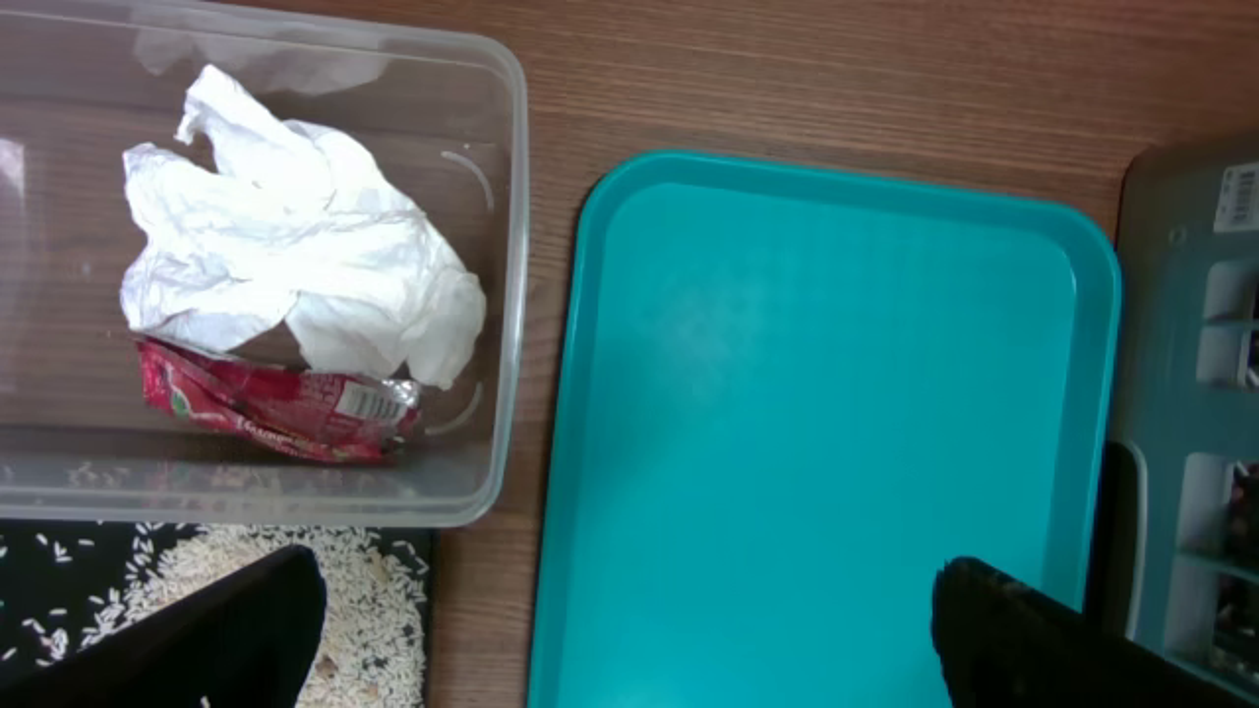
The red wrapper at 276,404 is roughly 3.8 centimeters across.
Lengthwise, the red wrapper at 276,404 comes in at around 12.4 centimeters.
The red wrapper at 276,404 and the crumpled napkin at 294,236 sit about 8.0 centimeters from each other.
